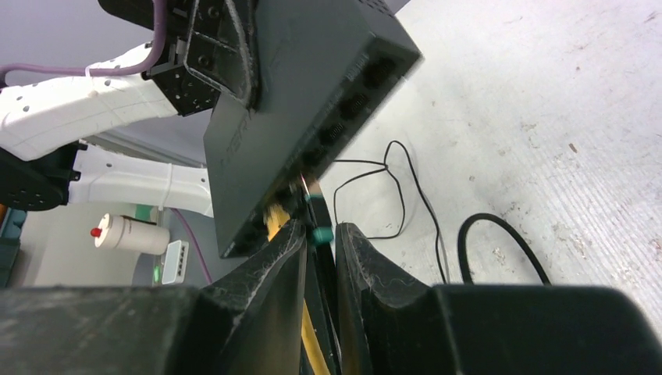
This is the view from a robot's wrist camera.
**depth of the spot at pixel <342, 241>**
~4.7 inches.

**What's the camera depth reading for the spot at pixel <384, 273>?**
~3.4 inches.

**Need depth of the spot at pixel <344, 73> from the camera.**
~4.4 inches.

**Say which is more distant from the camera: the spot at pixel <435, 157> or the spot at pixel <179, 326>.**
The spot at pixel <435, 157>.

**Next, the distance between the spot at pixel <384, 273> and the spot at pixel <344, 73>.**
~2.5 inches.

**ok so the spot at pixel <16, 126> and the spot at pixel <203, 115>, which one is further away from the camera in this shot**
The spot at pixel <203, 115>.

